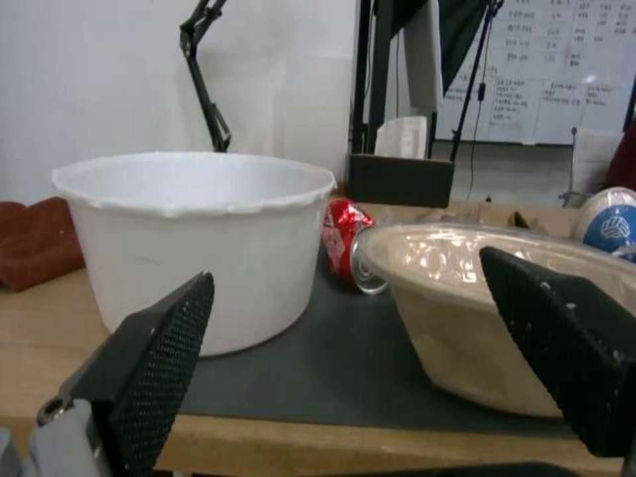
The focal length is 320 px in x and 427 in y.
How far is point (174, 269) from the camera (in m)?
0.198
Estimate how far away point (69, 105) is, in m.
0.775
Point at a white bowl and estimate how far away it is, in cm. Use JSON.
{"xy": [159, 217], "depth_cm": 18.4}
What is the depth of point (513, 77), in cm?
243.2
